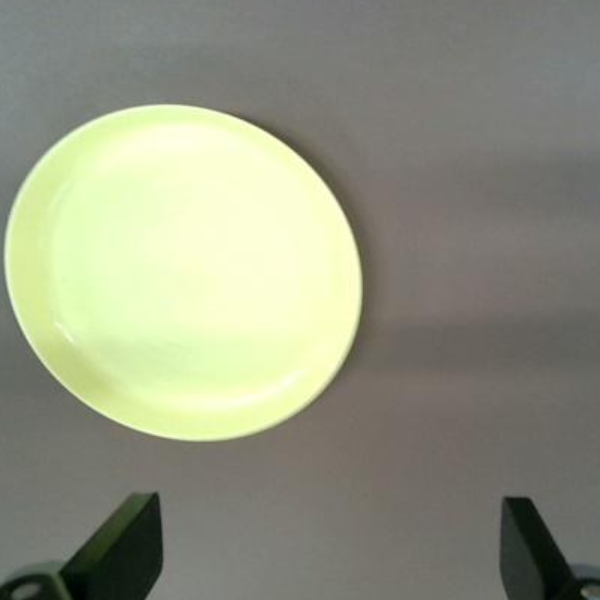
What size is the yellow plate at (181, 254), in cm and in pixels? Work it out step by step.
True size ≈ 18.7 cm
Opposite edges: (19, 190), (346, 354)
Size in the image = √((346 - 19)² + (354 - 190)²) = 366 px
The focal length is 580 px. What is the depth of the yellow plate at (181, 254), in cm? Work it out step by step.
Distance from the camera = focal length · true size / size in the image = 580 · 18.7 / 366 = 29.6 cm
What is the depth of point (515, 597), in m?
0.132
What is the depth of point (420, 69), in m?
0.291
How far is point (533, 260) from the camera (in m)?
0.324
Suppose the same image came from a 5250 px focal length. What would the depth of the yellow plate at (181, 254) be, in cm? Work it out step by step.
Distance from the camera = focal length · true size / size in the image = 5250 · 18.7 / 366 = 268.2 cm
